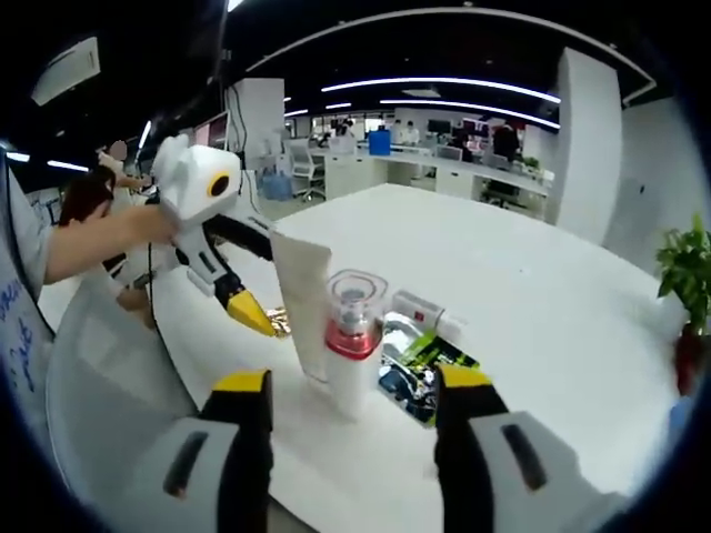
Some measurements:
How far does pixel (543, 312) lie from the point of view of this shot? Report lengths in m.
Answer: 0.33 metres
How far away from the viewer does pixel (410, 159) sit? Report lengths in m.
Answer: 2.41 metres
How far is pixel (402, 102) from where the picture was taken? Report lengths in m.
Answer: 4.61 metres
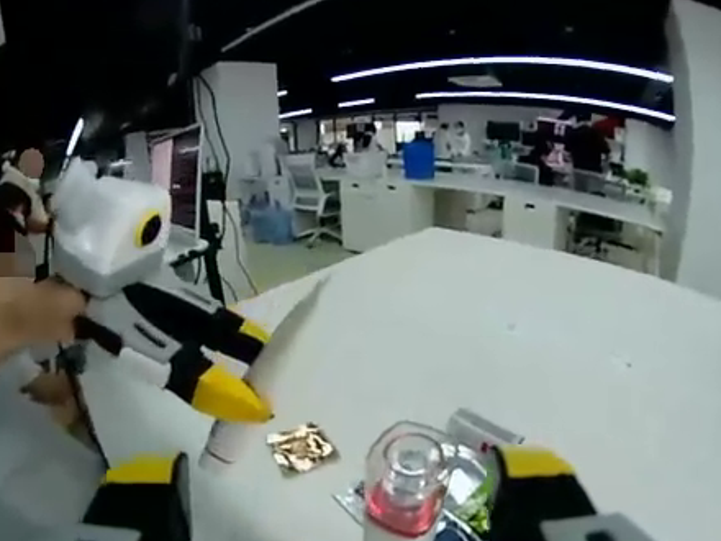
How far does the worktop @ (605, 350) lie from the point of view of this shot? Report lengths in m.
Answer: 0.46 metres
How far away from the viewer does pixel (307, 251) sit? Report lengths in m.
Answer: 3.34 metres
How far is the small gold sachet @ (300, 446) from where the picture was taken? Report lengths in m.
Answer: 0.33 metres
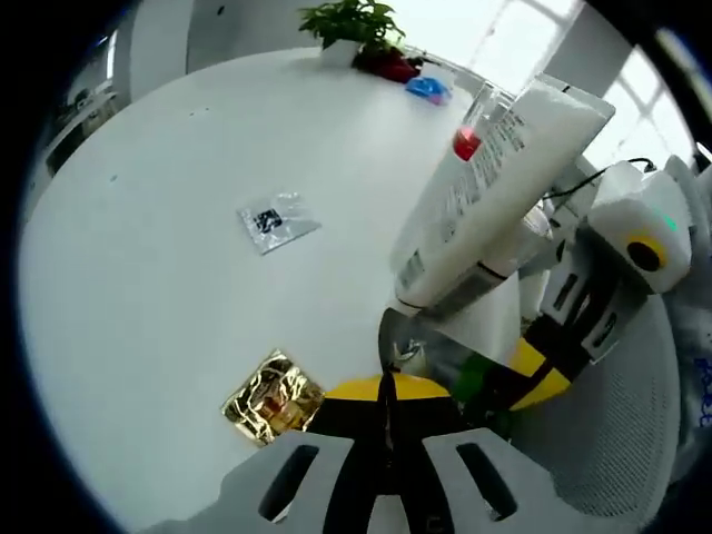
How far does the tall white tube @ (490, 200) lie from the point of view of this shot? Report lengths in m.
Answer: 0.08 metres
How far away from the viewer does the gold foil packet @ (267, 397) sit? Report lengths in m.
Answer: 0.13 metres
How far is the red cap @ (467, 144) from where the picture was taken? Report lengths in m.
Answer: 0.11 metres
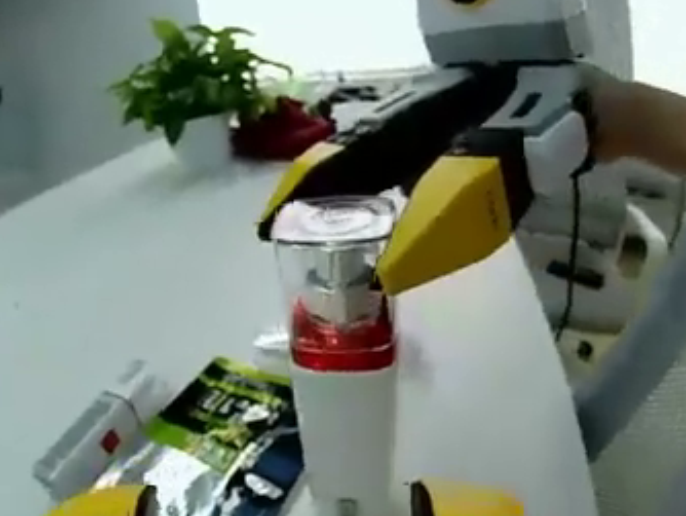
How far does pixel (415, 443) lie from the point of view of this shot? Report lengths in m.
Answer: 0.25 metres
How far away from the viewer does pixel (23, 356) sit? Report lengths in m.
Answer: 0.33 metres
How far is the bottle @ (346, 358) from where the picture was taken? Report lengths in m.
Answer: 0.14 metres
